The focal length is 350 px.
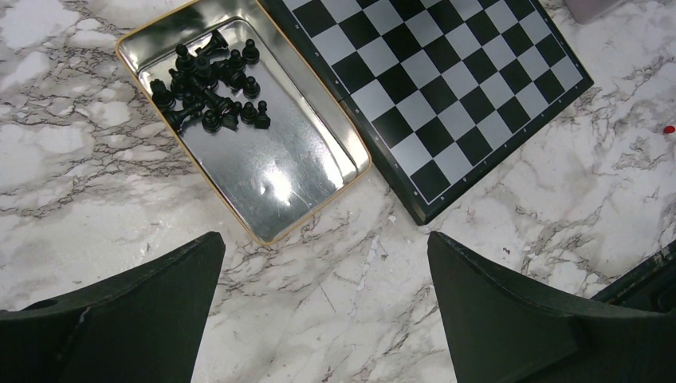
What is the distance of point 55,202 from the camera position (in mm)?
272

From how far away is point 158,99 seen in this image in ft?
0.947

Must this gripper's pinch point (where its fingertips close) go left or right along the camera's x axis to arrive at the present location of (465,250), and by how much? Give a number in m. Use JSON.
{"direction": "right", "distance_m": 0.049}

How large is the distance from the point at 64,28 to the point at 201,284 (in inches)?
11.94

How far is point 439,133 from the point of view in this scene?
0.343 metres

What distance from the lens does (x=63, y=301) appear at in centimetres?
7.7

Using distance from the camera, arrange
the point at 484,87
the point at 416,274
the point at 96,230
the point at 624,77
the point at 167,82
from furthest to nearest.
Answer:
the point at 624,77 → the point at 484,87 → the point at 416,274 → the point at 167,82 → the point at 96,230

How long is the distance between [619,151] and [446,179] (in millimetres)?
256

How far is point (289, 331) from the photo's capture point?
0.991 ft

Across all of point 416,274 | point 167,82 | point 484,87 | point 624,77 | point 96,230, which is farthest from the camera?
point 624,77

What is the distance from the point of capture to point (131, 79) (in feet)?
0.975

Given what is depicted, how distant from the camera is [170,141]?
11.75 inches

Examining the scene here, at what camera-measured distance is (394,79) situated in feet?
1.111

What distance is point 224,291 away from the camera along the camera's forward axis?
0.293m

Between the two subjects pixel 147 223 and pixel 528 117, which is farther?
pixel 528 117

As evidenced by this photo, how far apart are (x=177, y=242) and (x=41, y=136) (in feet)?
0.448

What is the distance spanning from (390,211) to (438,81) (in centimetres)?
14.1

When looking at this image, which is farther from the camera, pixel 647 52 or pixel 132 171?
pixel 647 52

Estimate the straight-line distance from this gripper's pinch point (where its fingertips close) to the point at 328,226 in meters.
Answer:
0.173

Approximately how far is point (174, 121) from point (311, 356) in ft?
0.766

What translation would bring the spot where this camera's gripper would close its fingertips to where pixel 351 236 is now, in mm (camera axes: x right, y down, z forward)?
(17, 20, 177)

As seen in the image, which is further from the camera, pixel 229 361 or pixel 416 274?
pixel 416 274

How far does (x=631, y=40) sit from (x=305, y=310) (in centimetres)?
53.4

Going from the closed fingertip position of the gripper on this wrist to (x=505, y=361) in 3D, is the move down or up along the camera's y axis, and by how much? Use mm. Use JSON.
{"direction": "down", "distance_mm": 20}

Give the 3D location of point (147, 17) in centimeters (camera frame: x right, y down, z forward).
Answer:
(-17.4, -16.0, 30.7)

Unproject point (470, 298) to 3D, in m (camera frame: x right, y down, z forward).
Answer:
(0.038, 0.030, 0.101)

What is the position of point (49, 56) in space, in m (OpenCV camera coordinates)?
(-0.244, -0.116, 0.285)
